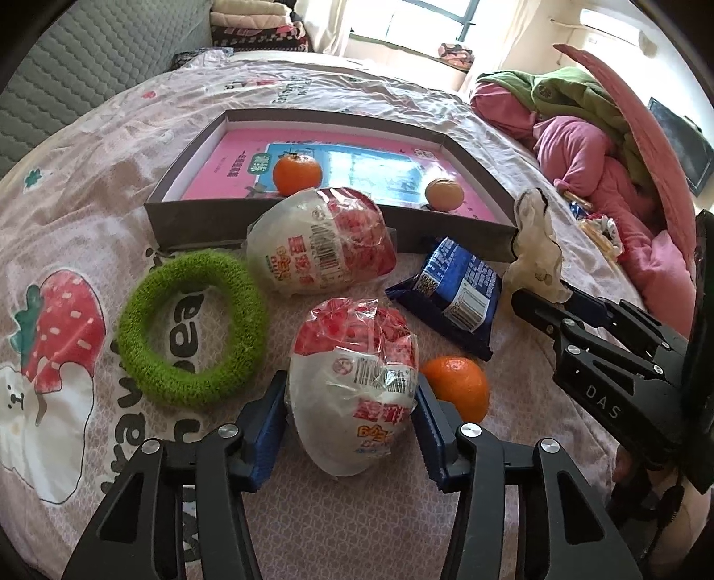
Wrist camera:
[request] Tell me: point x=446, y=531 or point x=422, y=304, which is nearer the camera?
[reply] point x=446, y=531
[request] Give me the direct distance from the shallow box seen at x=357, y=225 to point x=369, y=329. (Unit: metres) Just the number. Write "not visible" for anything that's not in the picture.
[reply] 0.050
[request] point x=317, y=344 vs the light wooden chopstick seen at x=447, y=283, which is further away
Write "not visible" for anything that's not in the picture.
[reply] not visible
